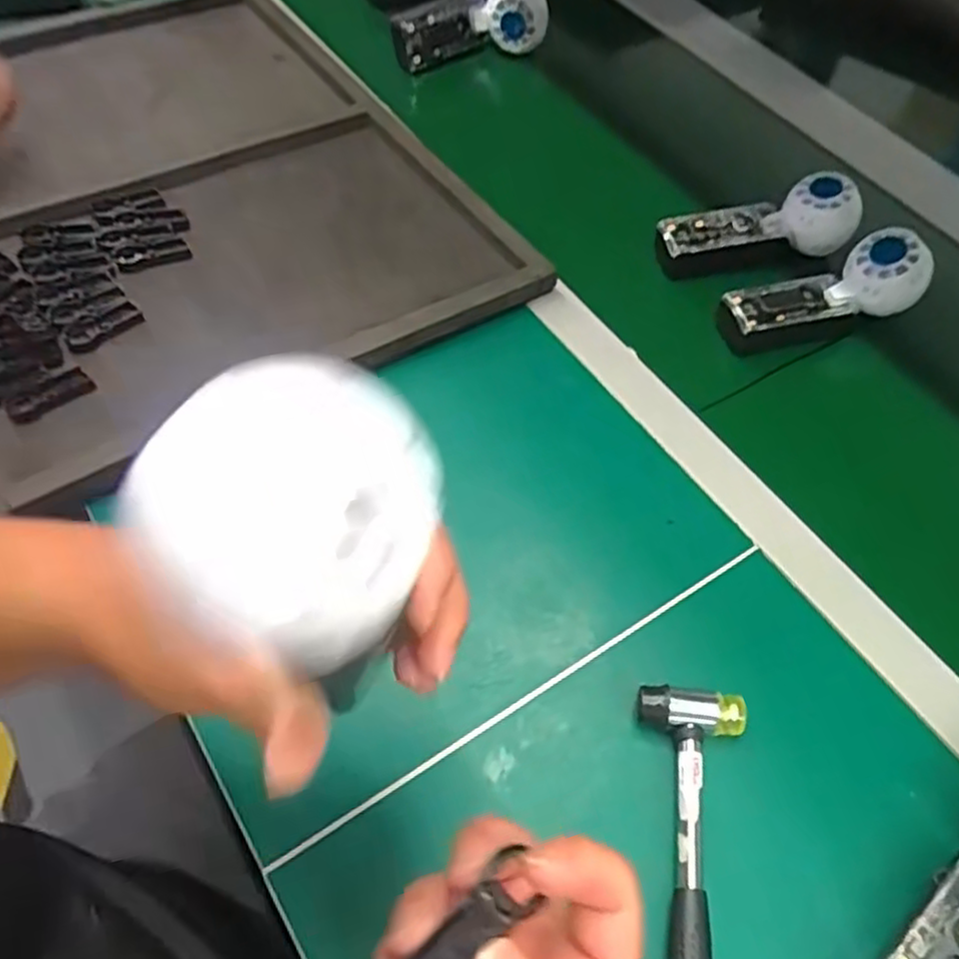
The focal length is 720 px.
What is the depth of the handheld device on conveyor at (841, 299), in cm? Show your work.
Opposite edges: (726, 340), (932, 254)
True size ≈ 17.7 cm
Size in pixels = √((932 - 726)² + (340 - 254)²) = 223 px
Depth = focal length · true size / size in pixels = 720 · 17.7 / 223 = 57.1 cm
